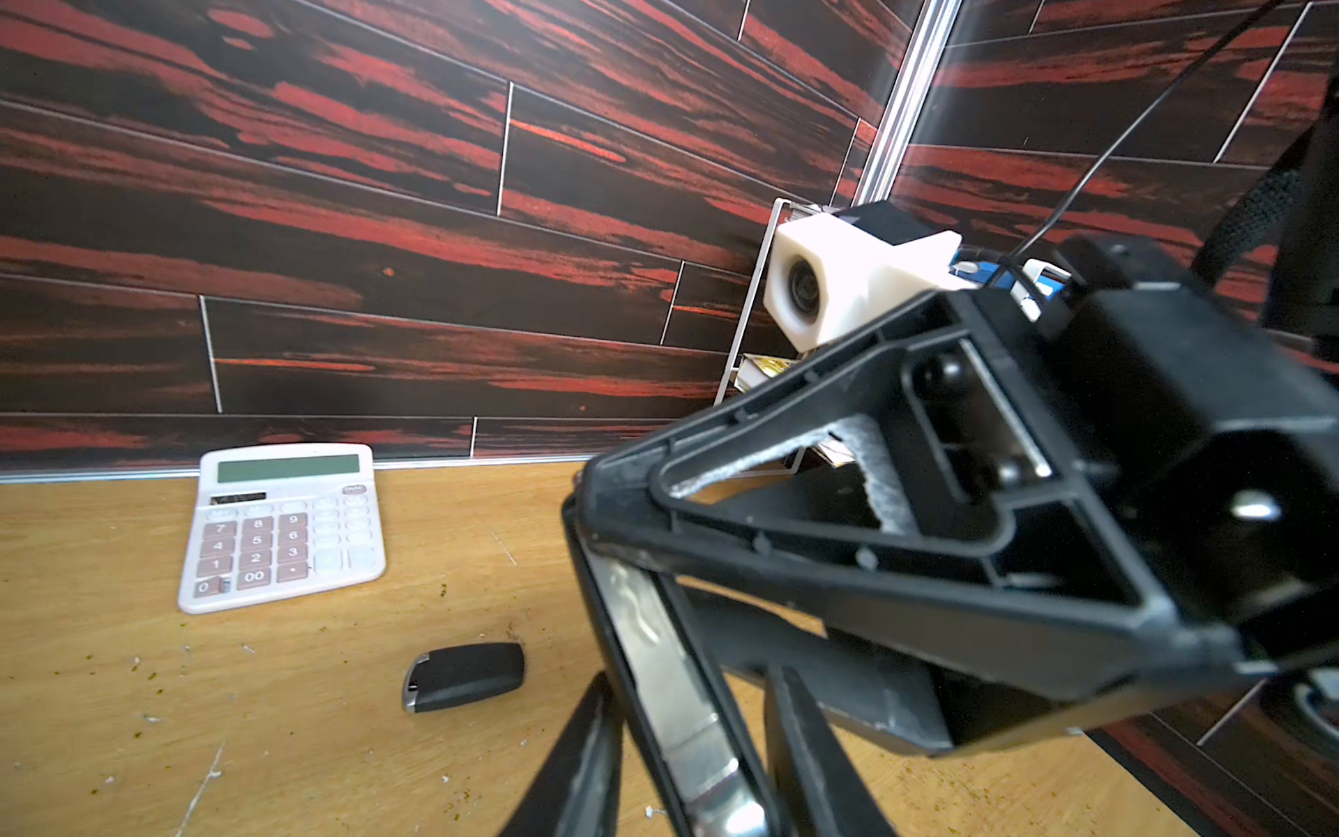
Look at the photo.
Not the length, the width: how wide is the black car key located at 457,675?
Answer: approx. 3.8 cm
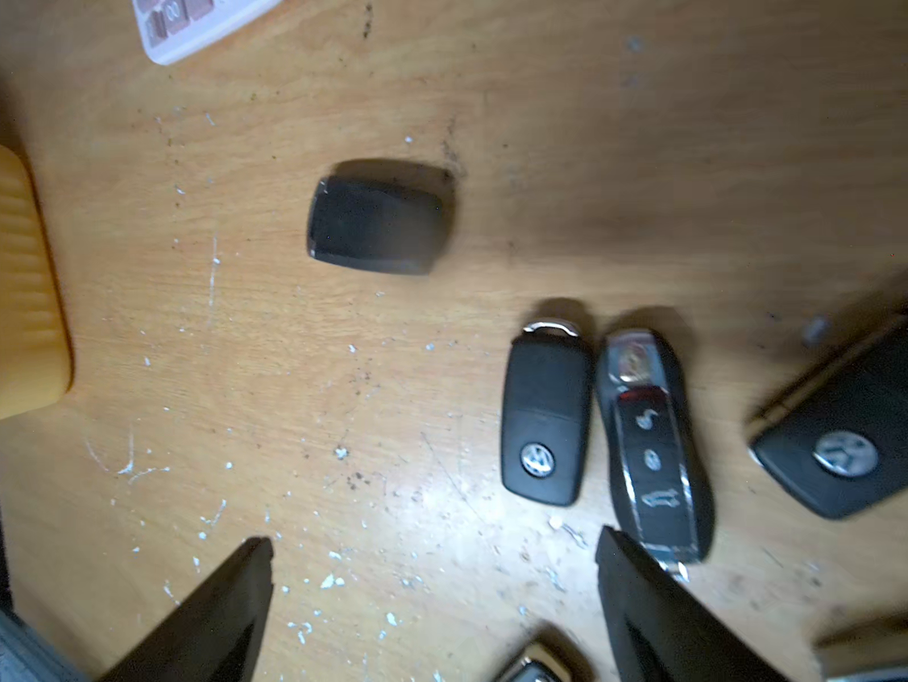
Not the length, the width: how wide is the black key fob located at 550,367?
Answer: approx. 3.2 cm
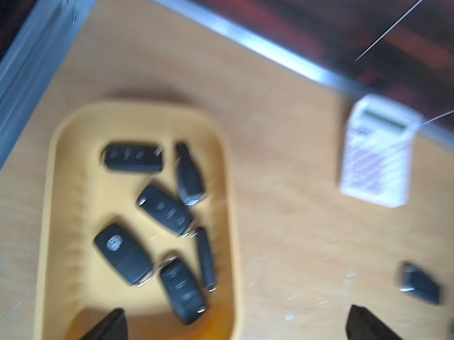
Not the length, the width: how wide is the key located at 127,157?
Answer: approx. 3.3 cm
